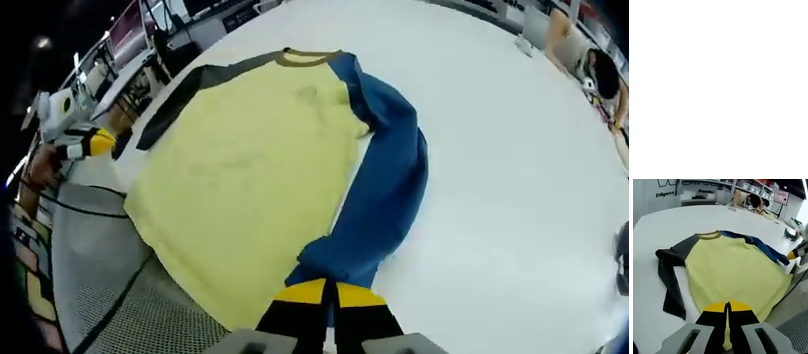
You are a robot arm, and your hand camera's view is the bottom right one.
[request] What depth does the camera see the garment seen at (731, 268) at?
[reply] 29.4 centimeters
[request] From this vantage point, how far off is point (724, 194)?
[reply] 183.0 centimeters
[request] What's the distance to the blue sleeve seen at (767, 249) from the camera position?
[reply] 39.8 centimeters
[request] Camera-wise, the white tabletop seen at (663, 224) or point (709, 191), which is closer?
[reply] The white tabletop seen at (663, 224)
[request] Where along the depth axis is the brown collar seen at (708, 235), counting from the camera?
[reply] 41.2 centimeters
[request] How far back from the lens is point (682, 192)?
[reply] 147.2 centimeters
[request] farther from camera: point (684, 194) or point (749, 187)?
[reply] Point (749, 187)
